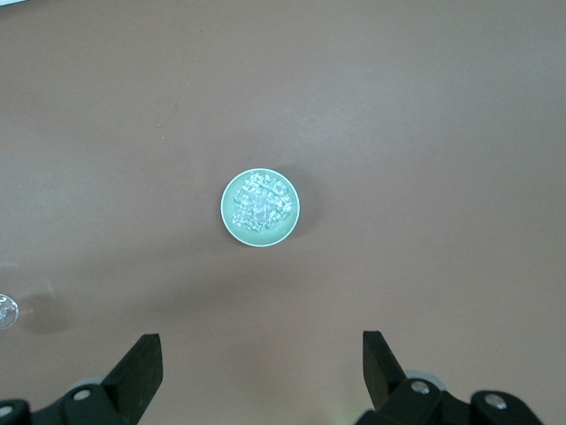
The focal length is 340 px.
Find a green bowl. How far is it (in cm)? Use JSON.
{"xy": [270, 236], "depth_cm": 61.4}
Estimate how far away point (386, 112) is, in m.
0.61
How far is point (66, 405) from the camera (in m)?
0.10
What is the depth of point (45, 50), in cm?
60.1
